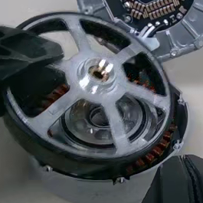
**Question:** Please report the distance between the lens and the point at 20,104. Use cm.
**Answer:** Looks like 12.5 cm.

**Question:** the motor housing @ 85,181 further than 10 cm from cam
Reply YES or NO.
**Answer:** YES

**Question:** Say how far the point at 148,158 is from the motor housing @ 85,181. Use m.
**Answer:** It's about 0.031 m.

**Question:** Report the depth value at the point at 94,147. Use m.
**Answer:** Looks like 0.150 m.

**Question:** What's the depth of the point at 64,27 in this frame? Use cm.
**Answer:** Approximately 16.8 cm.

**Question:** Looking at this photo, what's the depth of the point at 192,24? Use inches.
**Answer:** It's about 7.0 in away.

